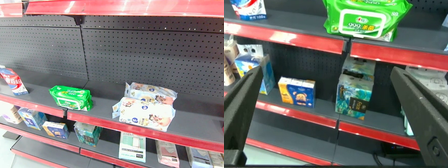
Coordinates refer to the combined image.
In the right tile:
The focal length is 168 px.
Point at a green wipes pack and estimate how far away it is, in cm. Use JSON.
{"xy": [366, 13], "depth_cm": 41.9}
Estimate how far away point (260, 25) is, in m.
0.53
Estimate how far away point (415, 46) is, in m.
0.45
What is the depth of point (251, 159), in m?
1.02
